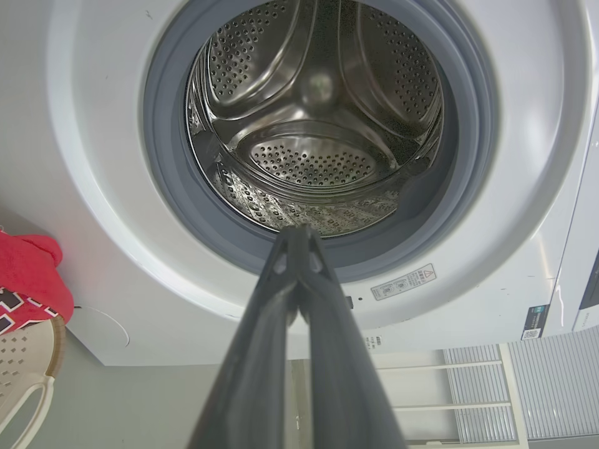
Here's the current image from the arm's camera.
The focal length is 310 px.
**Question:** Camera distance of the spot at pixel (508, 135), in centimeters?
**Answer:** 27.9

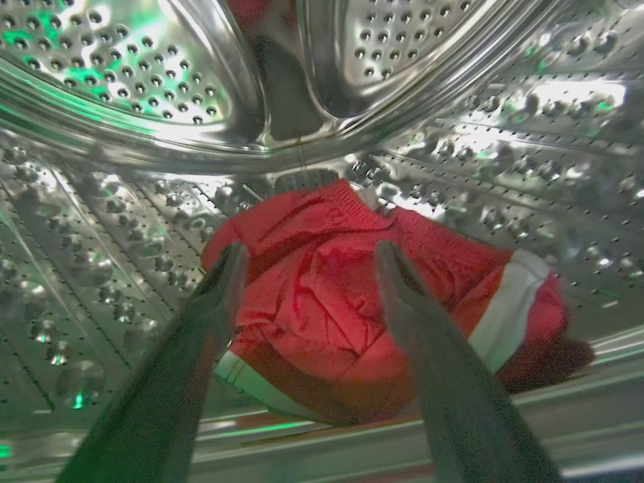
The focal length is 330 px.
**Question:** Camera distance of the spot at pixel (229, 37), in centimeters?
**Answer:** 27.0

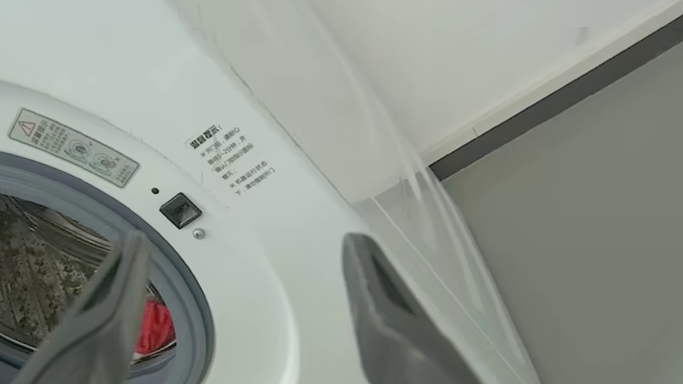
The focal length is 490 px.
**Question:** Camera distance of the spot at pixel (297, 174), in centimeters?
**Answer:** 29.5

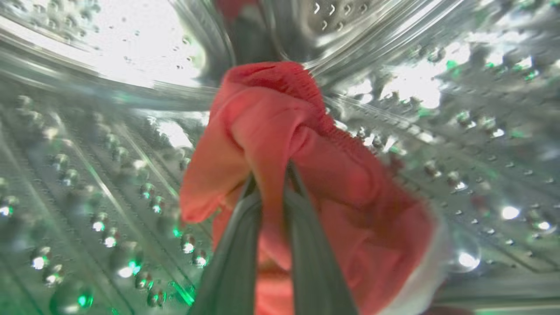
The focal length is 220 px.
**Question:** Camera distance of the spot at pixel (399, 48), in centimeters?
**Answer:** 23.1

